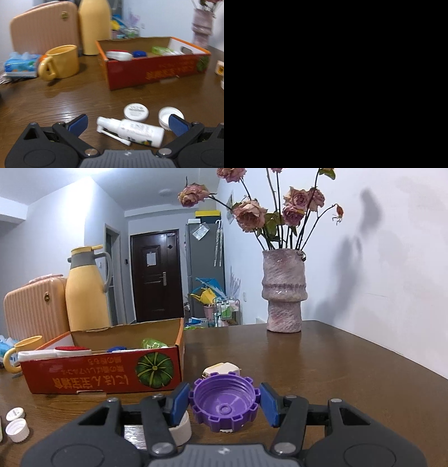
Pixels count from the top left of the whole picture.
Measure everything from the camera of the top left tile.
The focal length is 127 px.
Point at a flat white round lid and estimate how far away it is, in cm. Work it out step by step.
Position in the image: (136, 112)
Opposite edges: (123, 109), (148, 114)
Size in the image = sqrt((148 - 123)**2 + (114 - 109)**2) = 25 px
True size ~ 4.3 cm
Distance = focal length * true size / size in the image = 127 * 4.3 / 25 = 21.8 cm
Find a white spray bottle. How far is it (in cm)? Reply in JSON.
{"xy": [139, 131], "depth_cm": 15.7}
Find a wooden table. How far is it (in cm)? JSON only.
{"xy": [61, 100], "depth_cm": 25.2}
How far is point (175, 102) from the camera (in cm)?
24.9
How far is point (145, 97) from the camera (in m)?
0.26
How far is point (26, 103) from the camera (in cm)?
23.2
